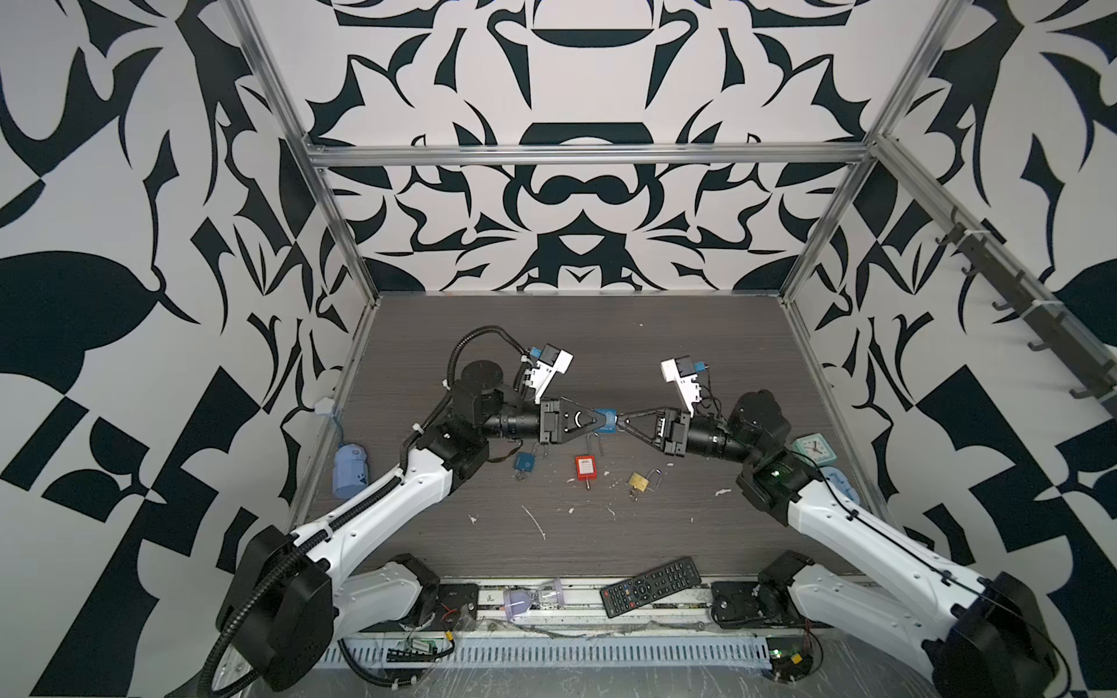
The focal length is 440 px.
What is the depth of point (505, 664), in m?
0.704
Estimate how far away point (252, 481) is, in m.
0.624
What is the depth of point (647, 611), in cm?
75.8
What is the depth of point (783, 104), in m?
0.895
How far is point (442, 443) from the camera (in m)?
0.587
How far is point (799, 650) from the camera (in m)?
0.724
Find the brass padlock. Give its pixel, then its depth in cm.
(640, 482), 89.8 cm
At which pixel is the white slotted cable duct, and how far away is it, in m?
(438, 651), 0.716 m
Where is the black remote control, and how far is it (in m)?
(619, 598), 0.756 m
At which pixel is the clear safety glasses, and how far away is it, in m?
(550, 595), 0.757 m
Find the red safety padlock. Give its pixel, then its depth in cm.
(586, 466), 89.8 cm
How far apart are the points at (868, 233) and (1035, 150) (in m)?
0.332
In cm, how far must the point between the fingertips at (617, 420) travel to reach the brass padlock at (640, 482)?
28.6
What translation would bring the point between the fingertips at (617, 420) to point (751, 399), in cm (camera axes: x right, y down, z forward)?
16.6, -4.4, -9.2
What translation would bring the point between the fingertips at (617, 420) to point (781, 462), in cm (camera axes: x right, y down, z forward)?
21.6, 4.5, -7.3
